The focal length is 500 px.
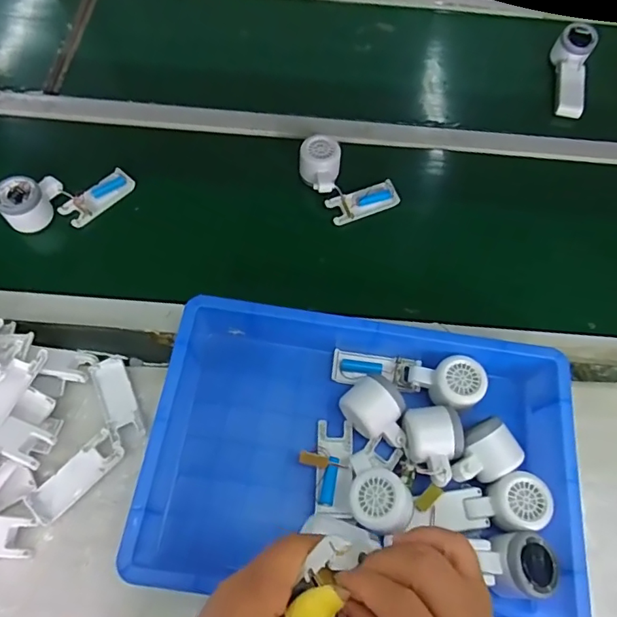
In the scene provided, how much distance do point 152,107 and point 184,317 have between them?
0.443m

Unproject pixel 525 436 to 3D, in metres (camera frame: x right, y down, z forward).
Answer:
(0.258, 0.153, 0.588)

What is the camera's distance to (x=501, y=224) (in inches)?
30.25

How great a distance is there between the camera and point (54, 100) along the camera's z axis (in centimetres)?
81.3

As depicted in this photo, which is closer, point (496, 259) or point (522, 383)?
point (522, 383)

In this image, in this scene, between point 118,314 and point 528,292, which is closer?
point 118,314

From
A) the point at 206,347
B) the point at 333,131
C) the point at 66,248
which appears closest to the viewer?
the point at 206,347

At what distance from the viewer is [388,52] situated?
88.3 cm

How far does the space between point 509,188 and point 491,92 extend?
0.224m

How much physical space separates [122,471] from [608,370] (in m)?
0.589

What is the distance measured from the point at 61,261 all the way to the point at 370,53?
0.627 m

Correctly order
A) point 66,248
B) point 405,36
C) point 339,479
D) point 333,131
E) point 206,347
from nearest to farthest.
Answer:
1. point 339,479
2. point 206,347
3. point 66,248
4. point 333,131
5. point 405,36

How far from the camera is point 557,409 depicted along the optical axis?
1.748 ft

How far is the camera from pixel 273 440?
0.565 m

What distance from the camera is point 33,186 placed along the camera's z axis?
661mm

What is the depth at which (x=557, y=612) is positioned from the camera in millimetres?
467

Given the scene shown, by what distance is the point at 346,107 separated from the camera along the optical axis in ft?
2.920

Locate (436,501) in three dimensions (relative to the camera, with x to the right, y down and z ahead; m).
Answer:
(0.132, 0.200, 0.512)

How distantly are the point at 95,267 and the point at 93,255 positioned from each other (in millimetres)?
17

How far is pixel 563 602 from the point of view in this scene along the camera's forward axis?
46.4 centimetres

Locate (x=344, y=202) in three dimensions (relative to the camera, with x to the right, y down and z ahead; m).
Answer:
(0.051, -0.151, 0.710)

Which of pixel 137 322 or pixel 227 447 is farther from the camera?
pixel 137 322

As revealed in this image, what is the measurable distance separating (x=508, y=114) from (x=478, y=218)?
0.206 metres
